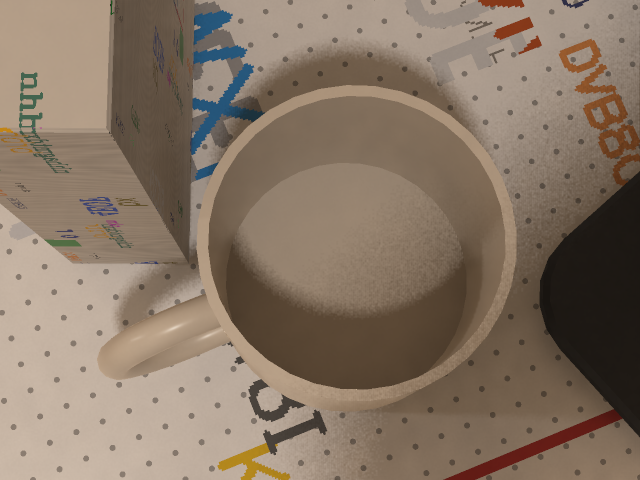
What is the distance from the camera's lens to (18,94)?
0.829 ft

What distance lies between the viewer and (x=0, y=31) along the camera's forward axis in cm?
25.5

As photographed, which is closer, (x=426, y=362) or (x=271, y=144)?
(x=271, y=144)

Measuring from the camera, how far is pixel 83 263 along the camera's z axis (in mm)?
428

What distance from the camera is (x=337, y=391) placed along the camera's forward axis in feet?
1.106

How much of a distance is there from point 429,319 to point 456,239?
0.028 metres

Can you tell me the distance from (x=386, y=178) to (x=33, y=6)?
0.193 m

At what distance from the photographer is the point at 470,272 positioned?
41.5 cm

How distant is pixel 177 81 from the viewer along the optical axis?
384 mm

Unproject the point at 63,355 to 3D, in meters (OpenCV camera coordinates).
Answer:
(-0.083, 0.037, 0.423)

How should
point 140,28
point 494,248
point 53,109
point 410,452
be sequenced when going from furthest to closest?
1. point 410,452
2. point 494,248
3. point 140,28
4. point 53,109

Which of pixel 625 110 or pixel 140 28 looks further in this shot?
pixel 625 110

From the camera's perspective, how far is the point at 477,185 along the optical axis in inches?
14.34

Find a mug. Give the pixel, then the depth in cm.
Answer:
(341,253), 42.6 cm

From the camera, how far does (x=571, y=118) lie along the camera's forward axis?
1.438 feet

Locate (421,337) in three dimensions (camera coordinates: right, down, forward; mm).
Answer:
(33, 31, 422)

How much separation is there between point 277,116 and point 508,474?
0.147 meters

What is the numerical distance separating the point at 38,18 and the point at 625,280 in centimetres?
23.1
